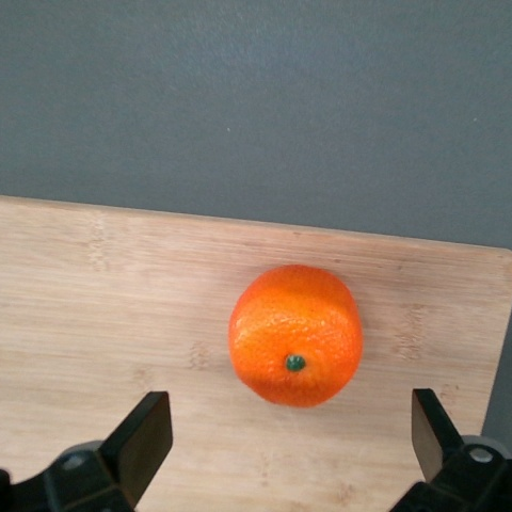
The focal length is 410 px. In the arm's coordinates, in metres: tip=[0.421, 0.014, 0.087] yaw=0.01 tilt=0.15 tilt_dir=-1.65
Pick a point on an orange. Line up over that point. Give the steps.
Orange: pixel (296, 333)
Going straight down, the gripper lands at: (297, 379)
Gap right in the image ≈ 0.000 m
Gap up in the image ≈ 0.023 m
Image right, in the arm's axes = (cos(yaw), sin(yaw)) = (cos(0.01), sin(0.01)) = (1.000, 0.010)
Image up, in the arm's axes = (-sin(yaw), cos(yaw)) = (-0.010, 1.000)
Move = gap right · image right + gap up · image up = 0.000 · (1.000, 0.010) + 0.023 · (-0.010, 1.000) = (0.000, 0.023) m
New position = tip + move = (0.421, 0.014) + (0.000, 0.023) = (0.421, 0.037) m
Length of the move = √(0.000² + 0.023²) = 0.023 m
Already lined up (within 0.02 m)? 0.023 ≥ 0.02, so no
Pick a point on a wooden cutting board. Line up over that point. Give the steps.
Wooden cutting board: pixel (104, 304)
Going straight down, the gripper lands at: (297, 379)
Gap right in the image ≈ -0.115 m
Gap up in the image ≈ 0.019 m
Image right, in the arm's axes = (cos(yaw), sin(yaw)) = (cos(0.01), sin(0.01)) = (1.000, 0.010)
Image up, in the arm's axes = (-sin(yaw), cos(yaw)) = (-0.010, 1.000)
Move = gap right · image right + gap up · image up = -0.115 · (1.000, 0.010) + 0.019 · (-0.010, 1.000) = (-0.115, 0.018) m
New position = tip + move = (0.421, 0.014) + (-0.115, 0.018) = (0.306, 0.032) m
Length of the move = √((-0.115)² + 0.018²) = 0.116 m
Already lined up (within 0.02 m)? 0.116 ≥ 0.02, so no
